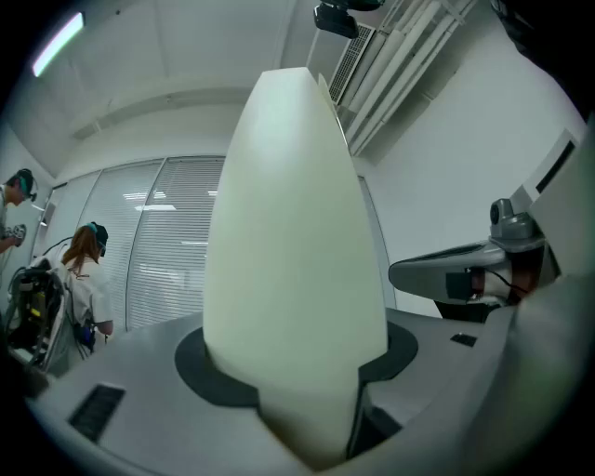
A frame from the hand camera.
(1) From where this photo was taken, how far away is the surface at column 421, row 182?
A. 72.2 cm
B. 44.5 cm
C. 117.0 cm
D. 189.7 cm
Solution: C. 117.0 cm
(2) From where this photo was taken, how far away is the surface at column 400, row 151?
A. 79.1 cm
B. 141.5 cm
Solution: B. 141.5 cm
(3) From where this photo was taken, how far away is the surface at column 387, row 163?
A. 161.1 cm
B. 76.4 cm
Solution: A. 161.1 cm
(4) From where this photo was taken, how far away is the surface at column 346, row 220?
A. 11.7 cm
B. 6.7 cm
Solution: B. 6.7 cm
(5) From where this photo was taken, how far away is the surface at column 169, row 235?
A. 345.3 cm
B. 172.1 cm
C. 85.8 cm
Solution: C. 85.8 cm
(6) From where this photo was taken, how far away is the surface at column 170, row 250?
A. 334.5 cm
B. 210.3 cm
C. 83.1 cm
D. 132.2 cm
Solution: C. 83.1 cm
